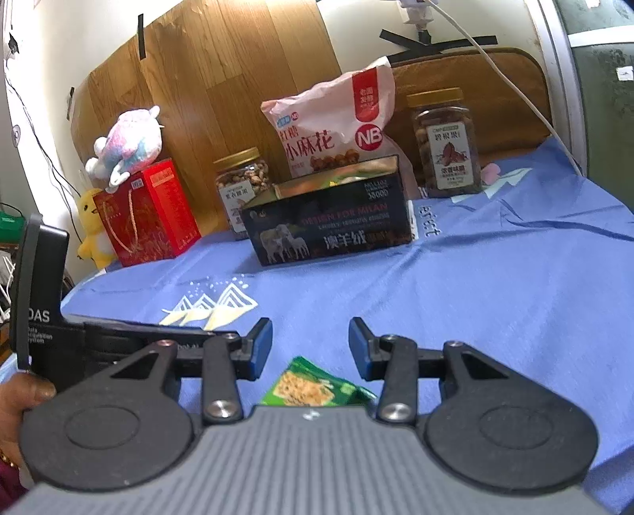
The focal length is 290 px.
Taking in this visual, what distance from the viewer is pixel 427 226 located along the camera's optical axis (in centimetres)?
33.9

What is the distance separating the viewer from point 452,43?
36.8 centimetres

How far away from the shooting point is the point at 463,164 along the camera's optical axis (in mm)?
376

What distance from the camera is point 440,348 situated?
0.579 feet

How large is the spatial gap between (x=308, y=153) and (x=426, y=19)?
321 millimetres

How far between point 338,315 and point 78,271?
866 mm

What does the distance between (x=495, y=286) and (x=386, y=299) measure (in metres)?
0.095

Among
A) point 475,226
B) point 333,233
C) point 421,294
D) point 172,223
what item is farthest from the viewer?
point 172,223

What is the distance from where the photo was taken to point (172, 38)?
0.442m

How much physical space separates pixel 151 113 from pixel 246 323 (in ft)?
1.686

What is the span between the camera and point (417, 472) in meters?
0.037

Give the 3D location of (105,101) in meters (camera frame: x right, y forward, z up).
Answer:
(-0.519, 0.531, 0.389)

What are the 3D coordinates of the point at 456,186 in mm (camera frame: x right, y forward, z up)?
(219, 395, 103)

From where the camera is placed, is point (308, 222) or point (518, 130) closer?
point (308, 222)

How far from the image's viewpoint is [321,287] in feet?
0.949

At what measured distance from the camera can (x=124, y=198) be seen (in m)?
0.512

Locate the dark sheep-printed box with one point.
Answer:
[328,221]

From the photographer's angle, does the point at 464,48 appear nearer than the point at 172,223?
Yes
